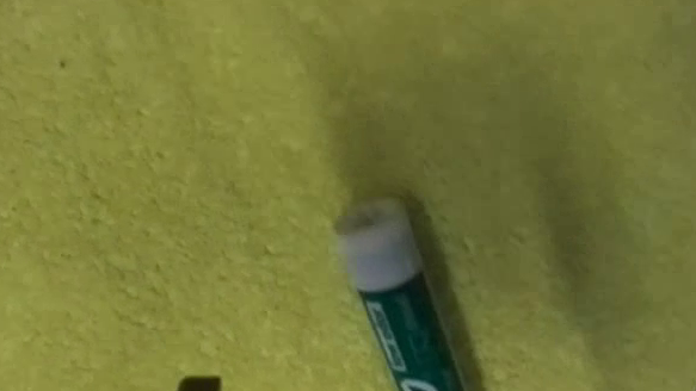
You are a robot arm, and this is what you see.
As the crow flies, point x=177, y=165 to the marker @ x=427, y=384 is 8.6 cm.
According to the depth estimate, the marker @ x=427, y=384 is 22.6 cm from the camera.
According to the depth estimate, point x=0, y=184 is 21.7 cm from the camera.
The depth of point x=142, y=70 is 21.0 cm.
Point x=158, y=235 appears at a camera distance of 22.4 cm.
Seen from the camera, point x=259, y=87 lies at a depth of 21.2 cm.
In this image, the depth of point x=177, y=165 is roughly 21.8 cm.
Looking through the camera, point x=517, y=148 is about 22.0 cm away.
